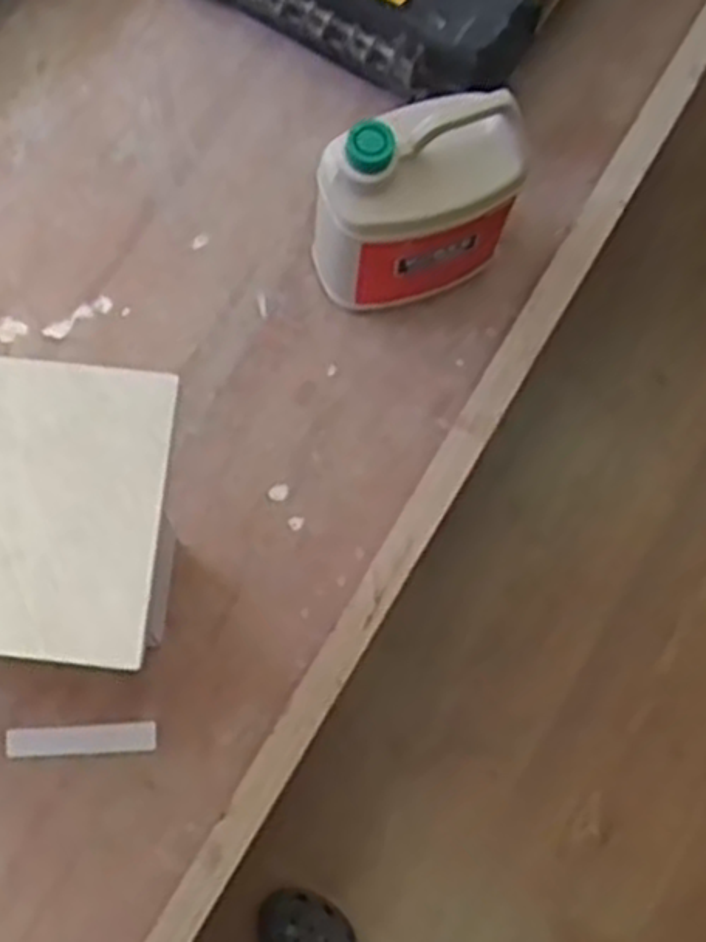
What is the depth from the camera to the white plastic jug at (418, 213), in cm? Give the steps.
Edge pixels: (418, 102), (418, 300)
Actual size across the view ~ 18.2 cm
Size in pixels = 300 - 102 = 198 px
Focal length ~ 1080 px
Distance from the camera = focal length * actual size / size in pixels = 1080 * 18.2 / 198 = 99.3 cm
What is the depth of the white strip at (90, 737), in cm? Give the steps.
Edge pixels: (5, 745), (156, 735)
Actual size across the view ~ 13.9 cm
Size in pixels = sqrt((156 - 5)**2 + (745 - 735)**2) = 151 px
Distance from the camera = focal length * actual size / size in pixels = 1080 * 13.9 / 151 = 99.4 cm
